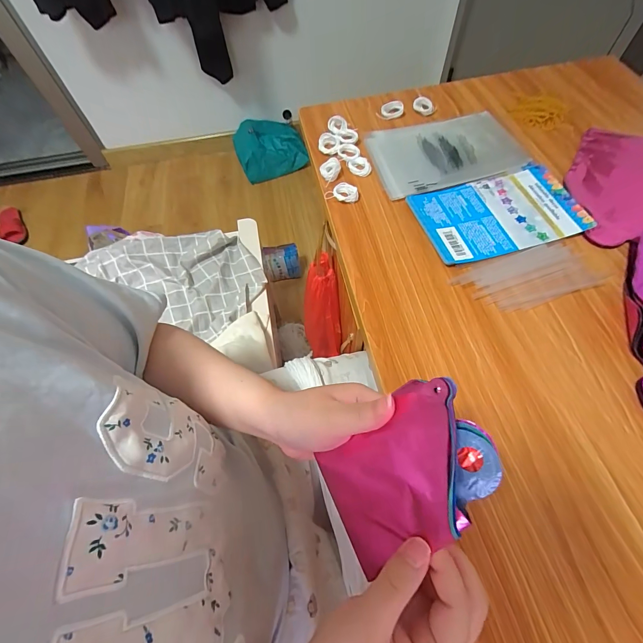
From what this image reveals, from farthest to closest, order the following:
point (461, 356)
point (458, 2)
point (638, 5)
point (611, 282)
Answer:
1. point (458, 2)
2. point (638, 5)
3. point (611, 282)
4. point (461, 356)

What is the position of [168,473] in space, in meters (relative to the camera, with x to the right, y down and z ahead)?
(-0.110, 0.109, 0.237)

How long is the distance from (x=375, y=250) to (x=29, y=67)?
1.800m

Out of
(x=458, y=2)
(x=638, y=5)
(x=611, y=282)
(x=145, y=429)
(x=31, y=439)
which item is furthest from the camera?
(x=458, y=2)

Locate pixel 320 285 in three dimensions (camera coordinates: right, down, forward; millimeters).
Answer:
(-3, -75, 686)

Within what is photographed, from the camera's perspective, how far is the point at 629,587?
237 millimetres

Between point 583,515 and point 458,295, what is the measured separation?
0.215 meters

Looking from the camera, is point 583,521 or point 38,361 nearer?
point 38,361

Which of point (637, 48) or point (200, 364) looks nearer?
point (200, 364)

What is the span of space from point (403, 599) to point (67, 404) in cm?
23.1

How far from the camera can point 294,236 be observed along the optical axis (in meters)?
1.673

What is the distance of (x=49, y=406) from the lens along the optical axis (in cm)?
19.3

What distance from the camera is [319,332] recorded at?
798 mm

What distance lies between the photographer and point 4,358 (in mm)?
184

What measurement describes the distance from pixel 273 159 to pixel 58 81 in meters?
0.877

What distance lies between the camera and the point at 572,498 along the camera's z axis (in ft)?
0.873

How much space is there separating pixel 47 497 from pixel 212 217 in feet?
5.536

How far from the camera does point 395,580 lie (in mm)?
198

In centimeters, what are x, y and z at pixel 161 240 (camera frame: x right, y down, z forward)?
(-39.9, -20.2, 82.4)

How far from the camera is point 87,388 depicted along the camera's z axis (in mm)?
211

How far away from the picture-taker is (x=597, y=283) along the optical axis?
361 mm

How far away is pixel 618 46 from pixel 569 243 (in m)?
0.904

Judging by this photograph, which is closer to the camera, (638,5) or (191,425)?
(191,425)
